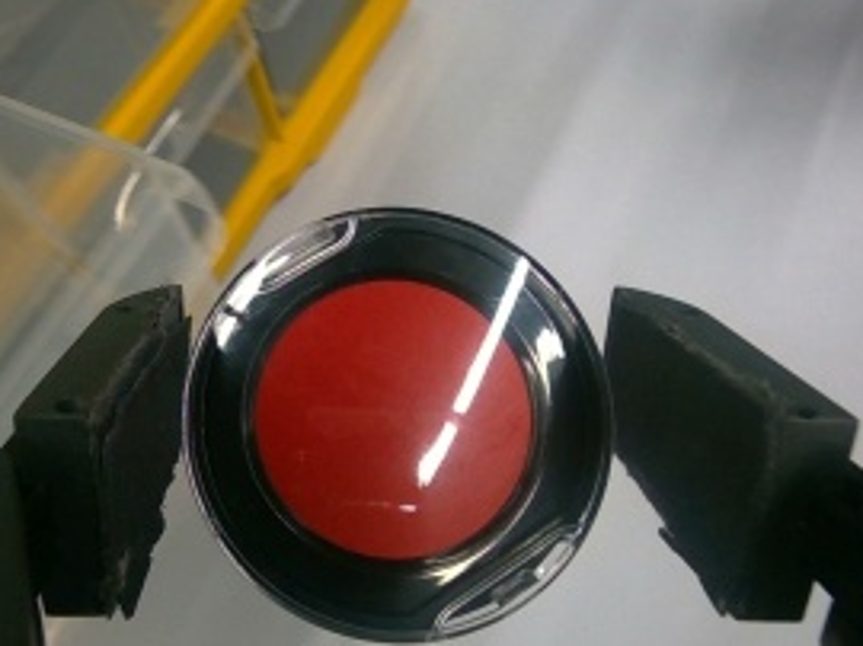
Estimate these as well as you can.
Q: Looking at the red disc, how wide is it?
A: Looks like 1.3 inches.
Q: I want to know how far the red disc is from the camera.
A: Looks like 3.3 inches.
